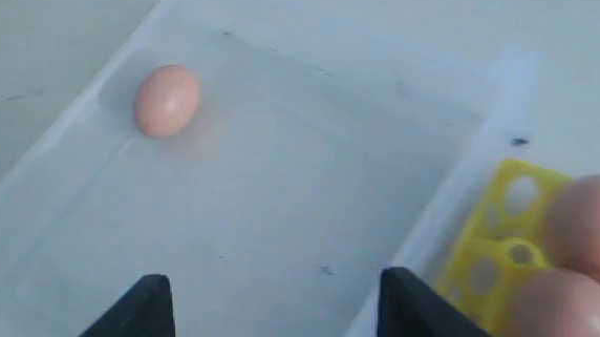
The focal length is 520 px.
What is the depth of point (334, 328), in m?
0.288
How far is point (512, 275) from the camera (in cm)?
21.6
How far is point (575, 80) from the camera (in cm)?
31.1
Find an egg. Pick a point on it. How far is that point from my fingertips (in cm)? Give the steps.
Where the fingertips would meet: pixel (274, 310), depth: about 12.0 cm
Egg: pixel (166, 99), depth: about 34.8 cm
Forward = object depth - fingertip depth = 34.8 - 12.0 = 22.8 cm
Right of the fingertips: about -7.0 cm
Down from the fingertips: about -7.8 cm
Straight-line distance = sqrt(forward^2 + right^2 + down^2) = sqrt(22.8^2 + (-7.0)^2 + (-7.8)^2) = 25.1 cm
